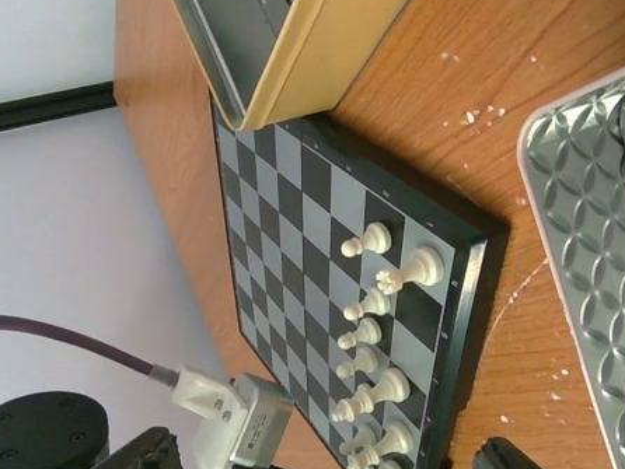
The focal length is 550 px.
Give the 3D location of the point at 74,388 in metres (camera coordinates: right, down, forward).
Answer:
(-0.326, 0.212, 0.744)

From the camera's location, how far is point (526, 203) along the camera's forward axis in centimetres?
21.3

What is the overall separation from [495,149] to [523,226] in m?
0.033

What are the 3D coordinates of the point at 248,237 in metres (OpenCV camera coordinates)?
(-0.052, 0.003, 0.451)

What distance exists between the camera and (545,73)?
189 mm

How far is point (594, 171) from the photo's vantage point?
15.8 cm

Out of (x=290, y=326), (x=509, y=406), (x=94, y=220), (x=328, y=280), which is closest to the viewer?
(x=509, y=406)

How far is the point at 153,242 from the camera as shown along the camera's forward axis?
0.841 m

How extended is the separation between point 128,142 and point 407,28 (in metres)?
0.717

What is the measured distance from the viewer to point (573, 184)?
0.152 metres

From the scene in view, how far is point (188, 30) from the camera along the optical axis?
1.029ft

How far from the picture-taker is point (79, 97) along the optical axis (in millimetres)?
847

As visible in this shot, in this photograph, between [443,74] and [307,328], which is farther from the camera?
[307,328]

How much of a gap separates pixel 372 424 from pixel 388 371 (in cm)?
7.3

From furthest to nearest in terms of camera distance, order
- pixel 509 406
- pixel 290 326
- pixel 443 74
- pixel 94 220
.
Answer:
pixel 94 220 → pixel 290 326 → pixel 509 406 → pixel 443 74

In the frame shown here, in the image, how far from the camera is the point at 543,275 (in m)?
0.215

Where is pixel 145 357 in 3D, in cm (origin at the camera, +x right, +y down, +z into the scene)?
(-24.2, 17.8, 78.6)

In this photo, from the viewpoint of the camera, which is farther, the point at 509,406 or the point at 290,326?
the point at 290,326

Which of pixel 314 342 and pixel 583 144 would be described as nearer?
pixel 583 144

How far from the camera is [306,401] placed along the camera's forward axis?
1.500 ft

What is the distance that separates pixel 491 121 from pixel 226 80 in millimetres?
157

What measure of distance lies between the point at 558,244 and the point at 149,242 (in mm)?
760

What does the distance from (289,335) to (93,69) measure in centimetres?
57.8
